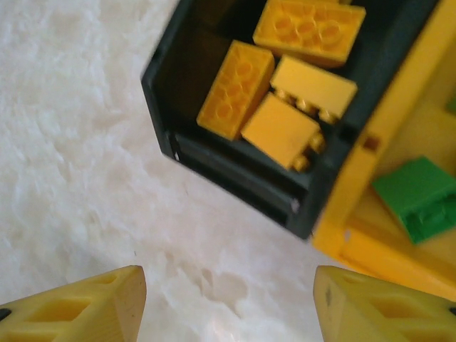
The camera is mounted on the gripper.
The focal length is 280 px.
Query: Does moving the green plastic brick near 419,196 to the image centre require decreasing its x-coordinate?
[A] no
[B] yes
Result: B
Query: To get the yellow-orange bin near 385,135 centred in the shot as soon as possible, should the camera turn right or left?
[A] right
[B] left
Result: A
